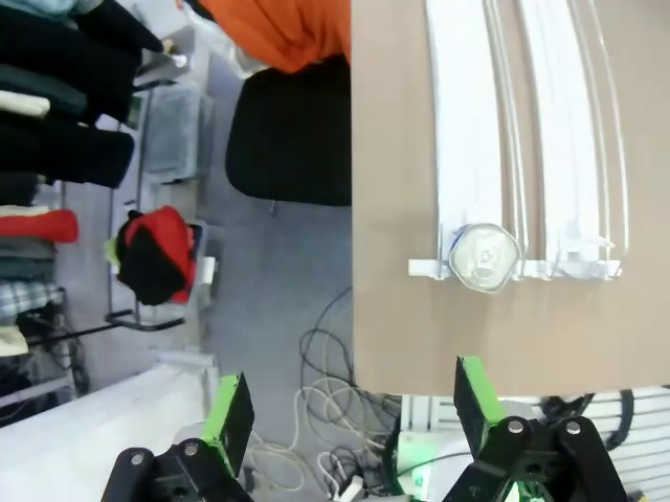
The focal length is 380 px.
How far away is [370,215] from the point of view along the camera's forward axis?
0.426 m

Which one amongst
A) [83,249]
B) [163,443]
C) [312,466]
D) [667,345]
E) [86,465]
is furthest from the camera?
[83,249]

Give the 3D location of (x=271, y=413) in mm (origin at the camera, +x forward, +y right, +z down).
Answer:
(1515, -301, 612)

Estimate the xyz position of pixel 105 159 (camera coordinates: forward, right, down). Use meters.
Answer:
(1.105, -0.828, -0.386)

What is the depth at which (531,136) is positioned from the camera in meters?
0.366

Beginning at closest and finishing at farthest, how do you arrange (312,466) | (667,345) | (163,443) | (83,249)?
1. (667,345)
2. (163,443)
3. (312,466)
4. (83,249)

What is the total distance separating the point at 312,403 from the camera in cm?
145.7

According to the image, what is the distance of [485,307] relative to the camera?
40.0cm

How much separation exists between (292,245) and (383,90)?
1.064 meters

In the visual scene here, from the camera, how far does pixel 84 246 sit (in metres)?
1.841

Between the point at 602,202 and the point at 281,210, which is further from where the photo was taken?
the point at 281,210

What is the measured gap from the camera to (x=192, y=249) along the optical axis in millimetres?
1386

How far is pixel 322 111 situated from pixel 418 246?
2.190ft

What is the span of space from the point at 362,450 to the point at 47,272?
2131mm

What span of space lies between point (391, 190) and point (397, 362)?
7.81 inches

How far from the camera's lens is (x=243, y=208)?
1.489m

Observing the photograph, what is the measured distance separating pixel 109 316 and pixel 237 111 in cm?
118.5

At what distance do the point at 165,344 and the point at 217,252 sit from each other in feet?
1.790

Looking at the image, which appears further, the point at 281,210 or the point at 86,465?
the point at 281,210

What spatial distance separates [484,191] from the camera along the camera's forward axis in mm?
384

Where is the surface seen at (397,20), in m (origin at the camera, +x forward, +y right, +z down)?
(0.394, 0.067, -0.308)

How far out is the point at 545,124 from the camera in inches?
14.09
